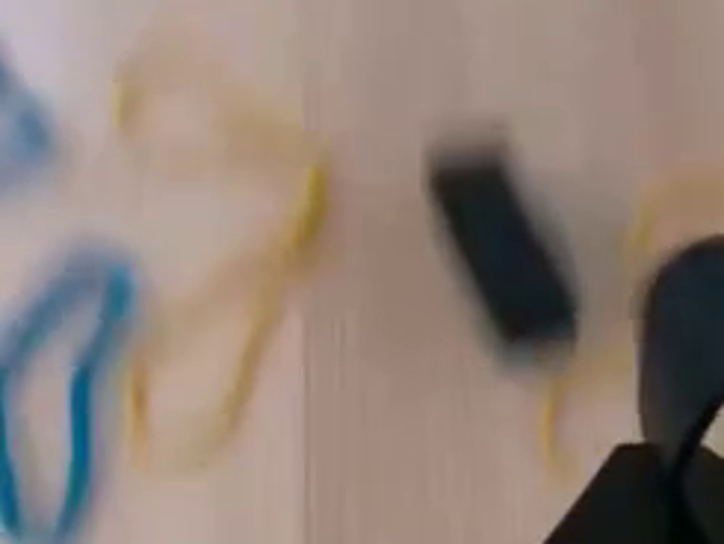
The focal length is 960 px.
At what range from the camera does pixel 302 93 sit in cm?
28.3

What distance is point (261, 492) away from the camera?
235 millimetres

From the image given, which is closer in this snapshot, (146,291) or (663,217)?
(663,217)

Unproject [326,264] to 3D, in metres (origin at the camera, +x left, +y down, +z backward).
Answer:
(0.008, -0.002, -0.256)

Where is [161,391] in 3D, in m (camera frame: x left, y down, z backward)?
(0.049, 0.030, -0.257)

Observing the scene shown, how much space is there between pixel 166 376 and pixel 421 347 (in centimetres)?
6.6

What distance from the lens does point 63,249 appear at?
28.6 cm

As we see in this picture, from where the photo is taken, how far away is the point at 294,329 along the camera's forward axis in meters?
0.25

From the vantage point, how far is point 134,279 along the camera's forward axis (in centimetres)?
27.4

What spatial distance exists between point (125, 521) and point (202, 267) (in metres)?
0.07

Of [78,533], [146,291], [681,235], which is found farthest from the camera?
[146,291]

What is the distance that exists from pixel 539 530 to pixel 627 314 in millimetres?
55

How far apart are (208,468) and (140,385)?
3.1 centimetres

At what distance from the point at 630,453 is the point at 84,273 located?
20.9 centimetres

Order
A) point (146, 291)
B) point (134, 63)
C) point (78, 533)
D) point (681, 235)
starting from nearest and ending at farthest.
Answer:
point (681, 235) → point (78, 533) → point (146, 291) → point (134, 63)

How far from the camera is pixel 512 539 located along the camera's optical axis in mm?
209

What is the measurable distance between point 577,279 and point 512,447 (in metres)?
0.04

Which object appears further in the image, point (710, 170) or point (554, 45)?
point (554, 45)

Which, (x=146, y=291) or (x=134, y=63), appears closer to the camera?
(x=146, y=291)

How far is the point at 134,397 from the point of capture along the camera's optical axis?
258 millimetres

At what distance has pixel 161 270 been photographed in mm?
272

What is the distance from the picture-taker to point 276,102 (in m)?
0.28

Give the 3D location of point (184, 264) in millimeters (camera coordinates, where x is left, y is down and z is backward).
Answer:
(45, -2, -271)
